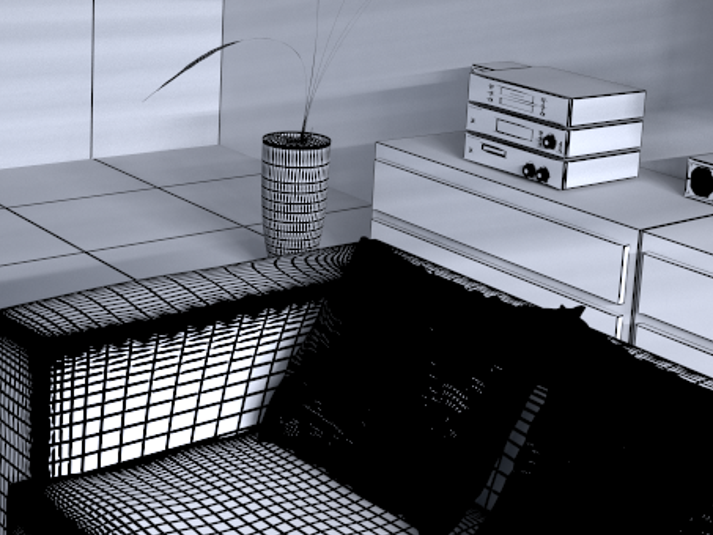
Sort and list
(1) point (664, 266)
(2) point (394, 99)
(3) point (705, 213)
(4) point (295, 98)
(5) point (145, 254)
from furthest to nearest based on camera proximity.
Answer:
(4) point (295, 98)
(2) point (394, 99)
(5) point (145, 254)
(3) point (705, 213)
(1) point (664, 266)

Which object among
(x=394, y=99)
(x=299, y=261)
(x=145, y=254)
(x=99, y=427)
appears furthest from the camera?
(x=394, y=99)

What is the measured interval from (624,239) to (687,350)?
1.13 feet

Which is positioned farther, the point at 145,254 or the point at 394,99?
the point at 394,99

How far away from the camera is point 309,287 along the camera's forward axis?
9.10ft

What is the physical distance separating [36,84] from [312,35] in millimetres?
1102

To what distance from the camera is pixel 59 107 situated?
18.9ft

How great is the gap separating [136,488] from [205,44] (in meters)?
3.83

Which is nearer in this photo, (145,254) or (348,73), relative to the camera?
(145,254)

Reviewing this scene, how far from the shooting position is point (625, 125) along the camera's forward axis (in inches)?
158

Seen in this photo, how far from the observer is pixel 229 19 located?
6052 mm

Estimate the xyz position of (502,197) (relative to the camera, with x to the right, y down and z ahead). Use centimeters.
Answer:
(42, -20, 401)

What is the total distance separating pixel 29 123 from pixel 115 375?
337 centimetres

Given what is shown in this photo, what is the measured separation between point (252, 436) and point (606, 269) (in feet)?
4.37

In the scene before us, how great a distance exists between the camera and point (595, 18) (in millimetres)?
4343

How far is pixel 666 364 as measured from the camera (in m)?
2.44

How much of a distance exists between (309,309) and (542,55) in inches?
82.1

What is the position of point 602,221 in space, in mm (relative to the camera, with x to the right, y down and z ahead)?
(660, -122, 3711)

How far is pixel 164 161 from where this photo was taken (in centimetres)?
593

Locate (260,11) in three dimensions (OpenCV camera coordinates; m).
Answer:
(-0.41, -1.08, 5.85)

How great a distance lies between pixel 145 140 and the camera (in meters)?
6.04

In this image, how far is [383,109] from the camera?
5.29 meters

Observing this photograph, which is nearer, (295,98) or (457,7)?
(457,7)
